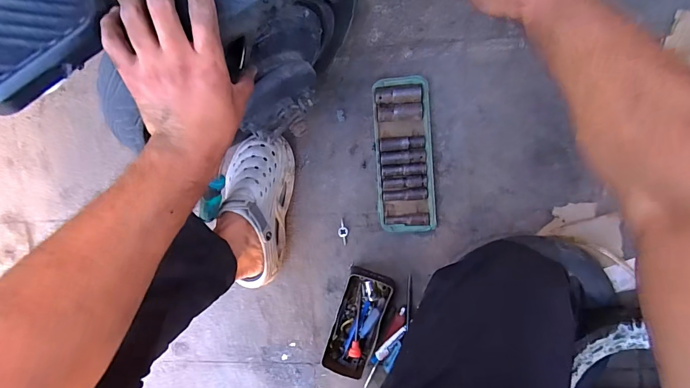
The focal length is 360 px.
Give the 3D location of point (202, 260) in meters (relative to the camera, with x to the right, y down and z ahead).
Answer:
(-0.203, 0.095, 0.510)

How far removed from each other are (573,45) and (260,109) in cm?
34.5

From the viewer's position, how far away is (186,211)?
31.9cm

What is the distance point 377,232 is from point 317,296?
17.8 cm

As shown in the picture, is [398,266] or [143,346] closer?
[143,346]

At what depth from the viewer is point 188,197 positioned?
1.038ft

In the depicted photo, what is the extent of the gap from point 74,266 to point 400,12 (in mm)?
606

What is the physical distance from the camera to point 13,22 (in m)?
0.322

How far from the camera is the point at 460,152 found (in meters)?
0.644

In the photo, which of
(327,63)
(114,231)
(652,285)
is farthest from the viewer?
(327,63)

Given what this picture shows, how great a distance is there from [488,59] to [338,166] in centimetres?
32.3

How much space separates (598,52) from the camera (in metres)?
0.296

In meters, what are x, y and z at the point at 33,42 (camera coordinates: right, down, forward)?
(-0.277, -0.135, 0.318)

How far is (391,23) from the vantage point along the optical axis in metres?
0.636

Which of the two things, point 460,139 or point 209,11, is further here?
point 460,139

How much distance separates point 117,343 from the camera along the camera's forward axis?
0.881 ft

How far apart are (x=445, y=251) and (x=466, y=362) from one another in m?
0.291

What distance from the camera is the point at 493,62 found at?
0.623 metres

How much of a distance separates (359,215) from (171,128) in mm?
416

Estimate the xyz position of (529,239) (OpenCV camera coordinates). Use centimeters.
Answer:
(29.8, 7.3, 57.8)

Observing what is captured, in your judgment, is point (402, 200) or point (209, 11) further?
point (402, 200)

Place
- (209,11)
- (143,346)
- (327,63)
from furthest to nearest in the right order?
(327,63) > (143,346) > (209,11)

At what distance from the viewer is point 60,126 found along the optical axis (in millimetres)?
735
